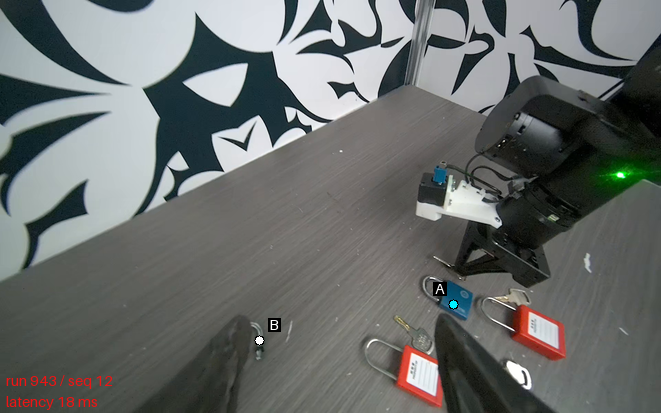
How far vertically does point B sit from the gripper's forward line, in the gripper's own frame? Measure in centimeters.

Around 19.1 centimetres down, I think.

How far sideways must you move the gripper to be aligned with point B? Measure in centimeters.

Probably 9.7 centimetres to the left.

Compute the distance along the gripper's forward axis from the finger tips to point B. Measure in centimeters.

Roughly 12.2 centimetres.

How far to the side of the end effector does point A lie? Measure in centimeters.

15.2 centimetres to the right to line up with point A.

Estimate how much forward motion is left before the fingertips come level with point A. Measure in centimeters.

Roughly 14.8 centimetres.

